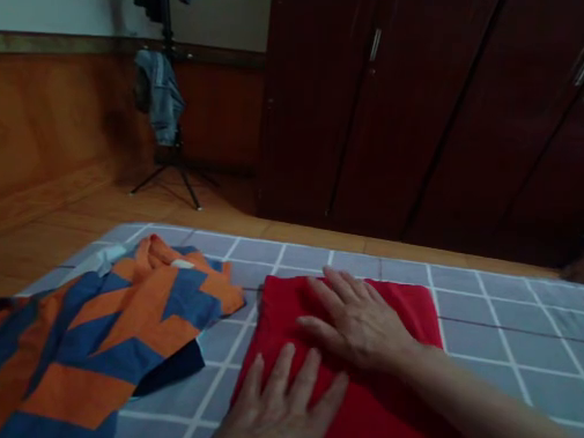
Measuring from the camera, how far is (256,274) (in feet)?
1.67

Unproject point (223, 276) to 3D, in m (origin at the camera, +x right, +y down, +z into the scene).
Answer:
(-0.082, 0.094, 0.468)

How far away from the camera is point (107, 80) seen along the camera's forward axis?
5.826 feet

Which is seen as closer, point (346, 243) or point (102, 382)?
point (102, 382)

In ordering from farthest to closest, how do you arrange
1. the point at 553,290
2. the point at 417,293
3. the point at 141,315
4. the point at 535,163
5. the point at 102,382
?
1. the point at 535,163
2. the point at 553,290
3. the point at 417,293
4. the point at 141,315
5. the point at 102,382

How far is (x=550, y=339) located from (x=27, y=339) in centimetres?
55.1

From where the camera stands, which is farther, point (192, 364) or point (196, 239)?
point (196, 239)

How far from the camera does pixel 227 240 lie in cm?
56.8

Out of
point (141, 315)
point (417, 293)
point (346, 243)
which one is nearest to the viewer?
point (141, 315)

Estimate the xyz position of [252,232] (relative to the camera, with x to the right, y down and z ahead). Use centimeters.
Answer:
(-17.4, 7.5, 169.5)

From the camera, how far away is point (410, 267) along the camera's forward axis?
53.5 centimetres

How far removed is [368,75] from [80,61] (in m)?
1.26

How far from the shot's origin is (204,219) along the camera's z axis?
1792mm

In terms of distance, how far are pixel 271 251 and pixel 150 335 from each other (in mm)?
229

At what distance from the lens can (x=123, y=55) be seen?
1.81 meters

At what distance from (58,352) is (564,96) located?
1.52 metres

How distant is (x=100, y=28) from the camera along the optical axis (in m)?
1.58

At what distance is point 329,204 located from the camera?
167.7cm

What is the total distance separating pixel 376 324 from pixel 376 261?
18.9 centimetres

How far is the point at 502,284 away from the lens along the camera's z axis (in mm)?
512

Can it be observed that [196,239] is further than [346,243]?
No

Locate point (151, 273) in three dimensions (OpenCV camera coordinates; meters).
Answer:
(-0.154, 0.079, 0.427)

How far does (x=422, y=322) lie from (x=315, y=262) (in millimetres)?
183
